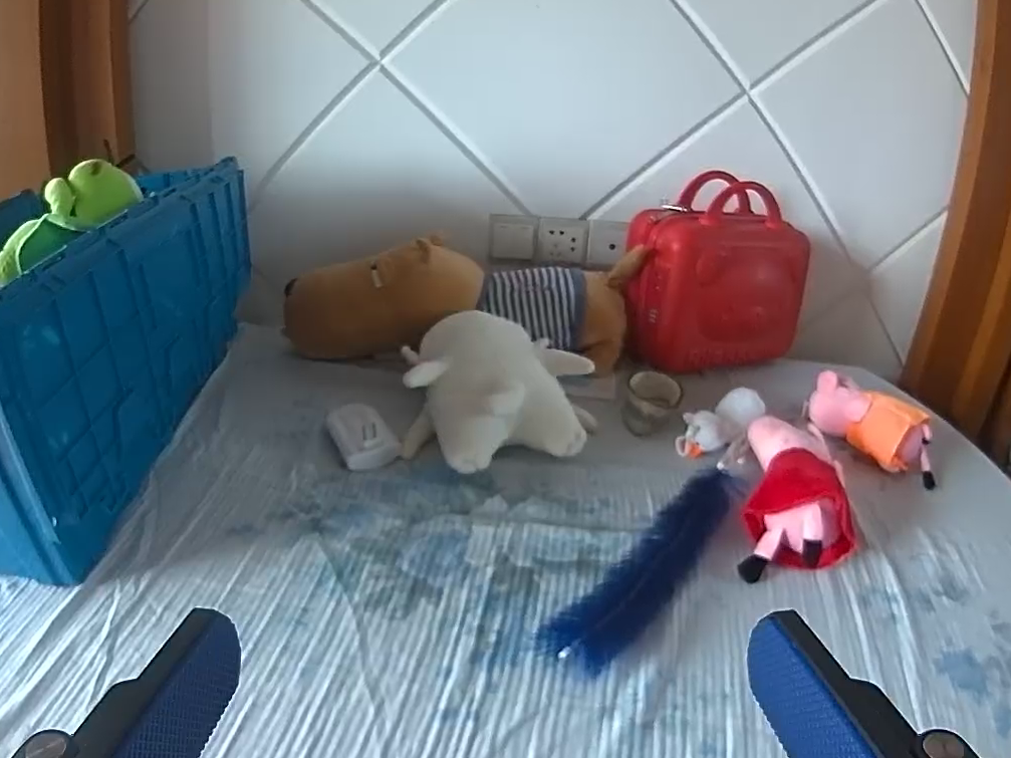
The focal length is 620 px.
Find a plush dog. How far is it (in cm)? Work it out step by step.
Pixel: (383, 302)
Endpoints: (285, 292), (624, 309)
Size in the image = sqrt((624 - 285)^2 + (309 - 292)^2) = 339 px
Actual size ≈ 49.2 cm
Distance = focal length * actual size / size in the image = 620 * 49.2 / 339 = 90.0 cm
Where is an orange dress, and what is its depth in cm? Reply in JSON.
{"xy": [890, 421], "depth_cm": 69.5}
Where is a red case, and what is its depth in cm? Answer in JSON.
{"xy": [717, 293], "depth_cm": 82.6}
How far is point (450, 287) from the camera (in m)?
0.827
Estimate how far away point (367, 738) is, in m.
0.417
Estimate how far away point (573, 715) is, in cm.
44.2
